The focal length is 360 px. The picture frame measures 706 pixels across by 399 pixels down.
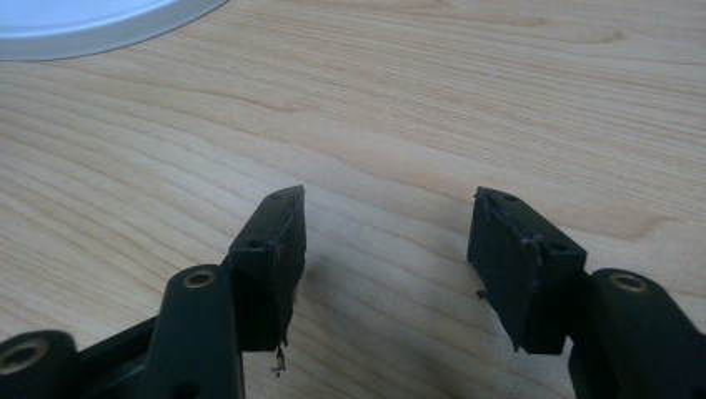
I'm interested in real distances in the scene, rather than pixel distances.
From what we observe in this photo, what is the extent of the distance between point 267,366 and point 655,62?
198 millimetres

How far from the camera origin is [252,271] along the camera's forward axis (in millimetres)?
68

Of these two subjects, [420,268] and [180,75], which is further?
[180,75]

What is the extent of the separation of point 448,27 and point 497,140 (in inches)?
2.86

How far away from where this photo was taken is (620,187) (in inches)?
4.97

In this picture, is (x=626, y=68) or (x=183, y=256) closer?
(x=183, y=256)

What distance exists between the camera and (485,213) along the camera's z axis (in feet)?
0.279

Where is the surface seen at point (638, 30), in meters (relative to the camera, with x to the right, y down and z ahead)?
(0.134, -0.079, 0.169)

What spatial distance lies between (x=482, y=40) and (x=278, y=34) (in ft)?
0.323

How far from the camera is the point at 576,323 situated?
0.217 feet

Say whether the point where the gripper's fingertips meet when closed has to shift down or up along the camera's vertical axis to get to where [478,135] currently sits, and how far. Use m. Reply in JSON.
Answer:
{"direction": "up", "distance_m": 0.031}

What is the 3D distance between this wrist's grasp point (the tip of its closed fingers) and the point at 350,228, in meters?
0.014

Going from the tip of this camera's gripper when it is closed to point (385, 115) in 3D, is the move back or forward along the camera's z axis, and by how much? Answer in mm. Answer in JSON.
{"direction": "forward", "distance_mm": 36}

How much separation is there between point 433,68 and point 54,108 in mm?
169

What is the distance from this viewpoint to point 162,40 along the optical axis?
18.1cm

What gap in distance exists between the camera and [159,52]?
17.6 centimetres

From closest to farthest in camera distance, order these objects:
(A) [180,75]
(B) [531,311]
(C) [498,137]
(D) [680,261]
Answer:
(B) [531,311], (D) [680,261], (C) [498,137], (A) [180,75]

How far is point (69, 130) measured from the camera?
5.96 inches

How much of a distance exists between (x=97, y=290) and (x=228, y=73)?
104mm

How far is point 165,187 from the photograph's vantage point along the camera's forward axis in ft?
0.440

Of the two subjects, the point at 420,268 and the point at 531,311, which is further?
the point at 420,268

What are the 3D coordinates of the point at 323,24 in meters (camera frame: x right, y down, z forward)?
(-0.014, -0.089, 0.182)

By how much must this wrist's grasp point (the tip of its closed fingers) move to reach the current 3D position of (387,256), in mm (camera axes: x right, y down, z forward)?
(2, 12, 4)

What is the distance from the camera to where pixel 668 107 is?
0.144m

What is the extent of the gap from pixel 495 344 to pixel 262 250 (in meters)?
0.074

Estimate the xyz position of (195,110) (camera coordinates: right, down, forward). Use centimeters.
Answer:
(-6.7, -3.8, 15.4)

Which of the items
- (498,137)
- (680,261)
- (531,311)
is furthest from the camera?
(498,137)
